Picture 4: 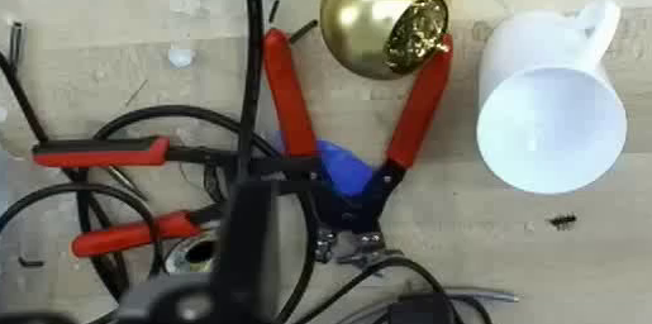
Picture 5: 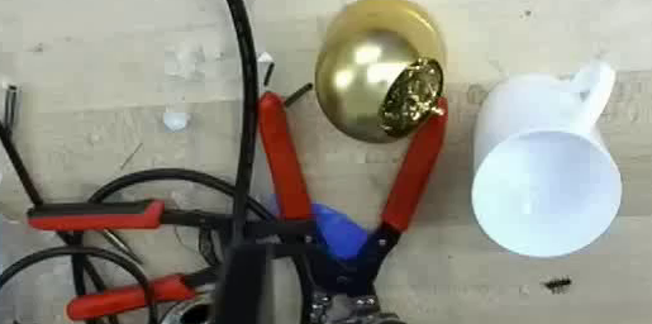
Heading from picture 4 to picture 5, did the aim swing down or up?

Up

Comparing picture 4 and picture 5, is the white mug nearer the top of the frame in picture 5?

No

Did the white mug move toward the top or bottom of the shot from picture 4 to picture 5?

Bottom

